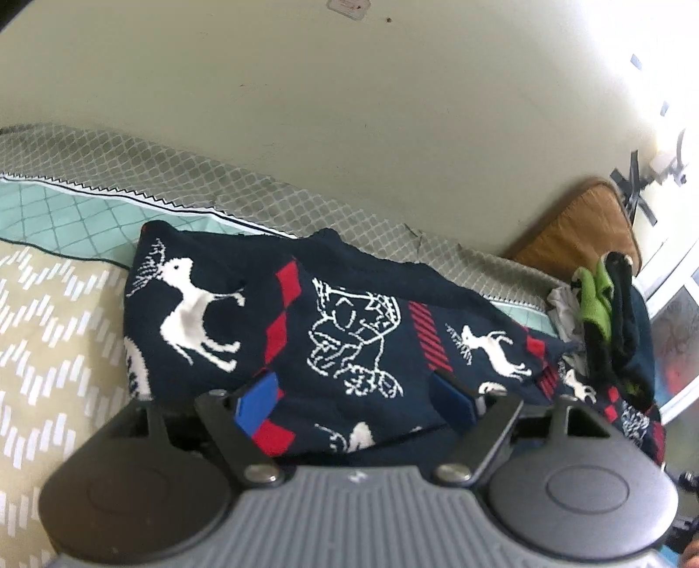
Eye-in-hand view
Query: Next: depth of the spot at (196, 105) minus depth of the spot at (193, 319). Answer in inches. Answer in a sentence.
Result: The distance from the camera to the spot at (196, 105) minus the distance to the spot at (193, 319) comes out to 3.3 inches.
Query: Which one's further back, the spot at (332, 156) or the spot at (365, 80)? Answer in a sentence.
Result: Ranking the spot at (332, 156) and the spot at (365, 80) by depth, the farther comes out as the spot at (332, 156).
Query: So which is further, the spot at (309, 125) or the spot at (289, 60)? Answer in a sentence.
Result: Comparing how far the spot at (309, 125) and the spot at (289, 60) are from the camera, the farther is the spot at (309, 125).
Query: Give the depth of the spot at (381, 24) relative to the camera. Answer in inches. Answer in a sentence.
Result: The camera is separated from the spot at (381, 24) by 8.1 inches.
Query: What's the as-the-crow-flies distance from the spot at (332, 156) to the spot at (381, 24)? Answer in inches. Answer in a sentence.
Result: The 3D distance between the spot at (332, 156) and the spot at (381, 24) comes to 5.5 inches.
